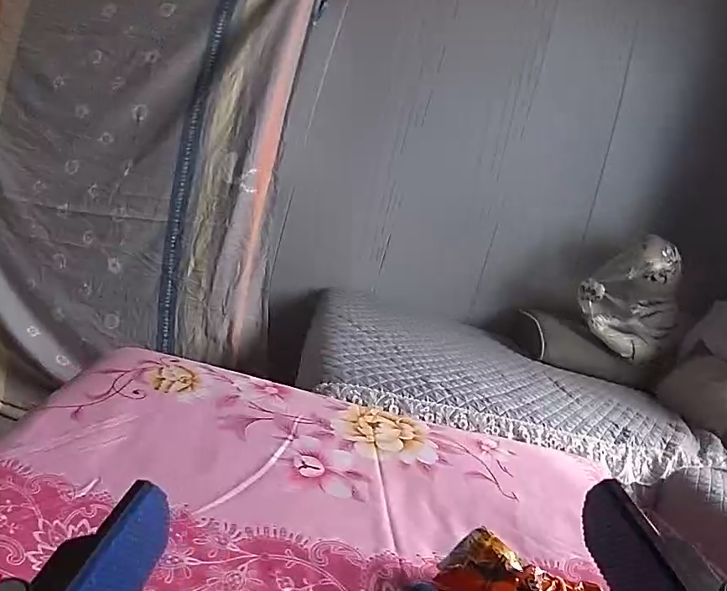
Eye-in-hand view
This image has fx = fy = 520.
Tell me how far into the scene the pink bedspread at (297,479) sits, measured from the camera. 1.5 feet
Between the spot at pixel (85,244) and the spot at pixel (630,269), what's the distance? 6.1 feet
The spot at pixel (622,220) — depth? 6.7 feet
quick q: the spot at pixel (445,433) under 0.9 feet from the cam? (Y/N) N
So how far is the spot at pixel (523,430) from the pink bedspread at (297,479)? 2.5 feet
